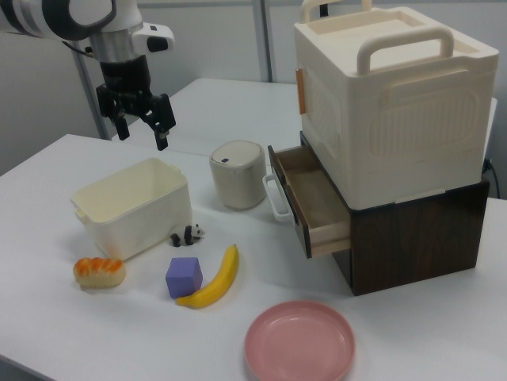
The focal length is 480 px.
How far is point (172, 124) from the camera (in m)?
0.824
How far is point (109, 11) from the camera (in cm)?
67.6
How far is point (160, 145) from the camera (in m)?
0.848
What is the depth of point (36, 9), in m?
0.624
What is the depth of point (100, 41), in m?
0.731
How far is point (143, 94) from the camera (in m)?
0.799
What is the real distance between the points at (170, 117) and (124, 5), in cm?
18.9
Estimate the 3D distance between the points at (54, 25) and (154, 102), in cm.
20.0
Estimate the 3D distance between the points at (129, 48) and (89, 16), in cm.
9.7
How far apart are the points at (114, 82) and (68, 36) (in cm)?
13.1
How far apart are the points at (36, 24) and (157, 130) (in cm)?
25.2
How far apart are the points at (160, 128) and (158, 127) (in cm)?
0.4
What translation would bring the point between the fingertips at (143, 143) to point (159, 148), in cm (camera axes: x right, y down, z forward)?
3.5, 1.2, -3.2
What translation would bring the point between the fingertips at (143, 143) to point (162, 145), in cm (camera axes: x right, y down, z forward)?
4.1, 0.8, -3.4
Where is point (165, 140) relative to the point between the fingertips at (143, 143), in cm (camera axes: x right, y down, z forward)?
4.6, -0.1, -3.7
